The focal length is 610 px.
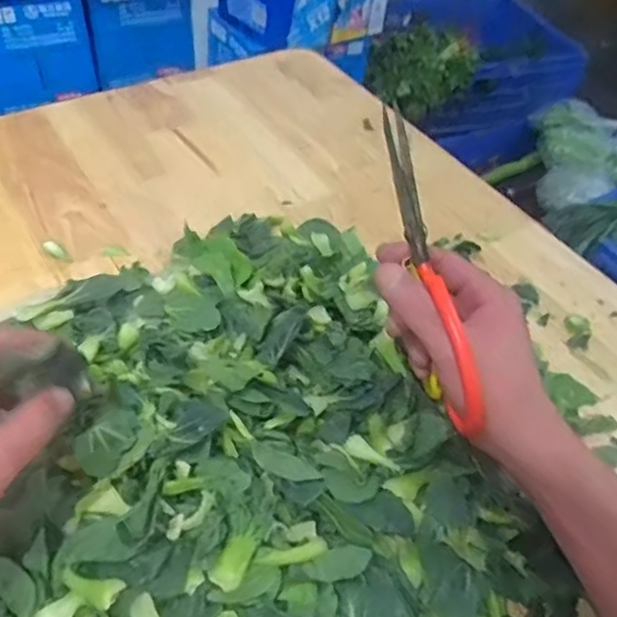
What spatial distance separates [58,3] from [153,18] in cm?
19.4

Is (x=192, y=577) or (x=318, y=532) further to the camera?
(x=318, y=532)

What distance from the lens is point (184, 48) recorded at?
55.02 inches

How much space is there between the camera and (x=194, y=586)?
1.021ft

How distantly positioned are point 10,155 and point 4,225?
0.364 ft

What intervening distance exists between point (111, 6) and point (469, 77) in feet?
2.899

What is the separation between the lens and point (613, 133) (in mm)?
1578

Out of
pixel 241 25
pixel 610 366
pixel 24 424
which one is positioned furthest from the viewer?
pixel 241 25

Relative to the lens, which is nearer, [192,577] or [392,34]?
[192,577]

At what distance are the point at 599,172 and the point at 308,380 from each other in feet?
4.699

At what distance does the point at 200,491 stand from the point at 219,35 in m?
1.232

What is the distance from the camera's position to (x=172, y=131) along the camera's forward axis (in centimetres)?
70.7

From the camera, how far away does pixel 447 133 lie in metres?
1.767

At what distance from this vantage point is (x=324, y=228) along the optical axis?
577 mm

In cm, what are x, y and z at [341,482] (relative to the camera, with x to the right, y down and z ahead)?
(2.0, 10.5, 36.6)

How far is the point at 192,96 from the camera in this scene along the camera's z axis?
76.5cm

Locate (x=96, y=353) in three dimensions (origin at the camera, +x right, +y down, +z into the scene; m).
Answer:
(-0.146, 0.031, 0.419)

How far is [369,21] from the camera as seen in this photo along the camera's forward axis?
132.4cm

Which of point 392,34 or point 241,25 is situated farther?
point 392,34

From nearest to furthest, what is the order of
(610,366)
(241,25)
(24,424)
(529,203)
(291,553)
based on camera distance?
1. (24,424)
2. (291,553)
3. (610,366)
4. (241,25)
5. (529,203)

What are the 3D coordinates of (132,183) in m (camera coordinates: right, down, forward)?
(-0.186, -0.132, 0.643)

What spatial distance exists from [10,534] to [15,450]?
0.199 feet

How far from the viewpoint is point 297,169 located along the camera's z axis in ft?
2.229
